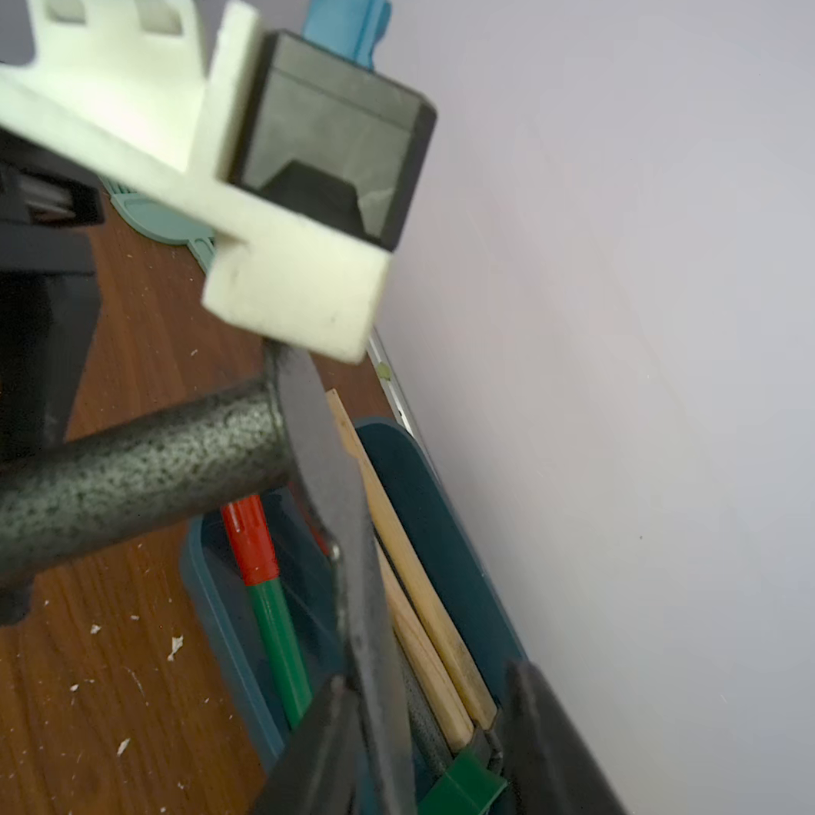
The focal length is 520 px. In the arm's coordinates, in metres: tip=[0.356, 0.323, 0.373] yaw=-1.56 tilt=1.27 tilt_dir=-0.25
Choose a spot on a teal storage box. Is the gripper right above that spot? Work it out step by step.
Teal storage box: pixel (217, 613)
Spot straight below the gripper: (403, 717)
Gap right in the image ≈ 0.050 m, after correcting for the viewing angle (in raw pixels, the point is left of the landing spot)
Gap up in the image ≈ 0.104 m
Image right, in the arm's axes = (cos(yaw), sin(yaw)) = (cos(-1.56), sin(-1.56)) = (0.011, -1.000)
Image up, in the arm's axes = (-sin(yaw), cos(yaw)) = (1.000, 0.011)
Move = gap right × image right + gap up × image up = 0.050 × (0.011, -1.000) + 0.104 × (1.000, 0.011) = (0.105, -0.049) m
Goal = tip + move = (0.356, 0.323) + (0.105, -0.049) = (0.461, 0.274) m
Length of the move = √(0.105² + (-0.049)²) = 0.116 m
Lined up (within 0.02 m)? 0.116 ≥ 0.02, so no
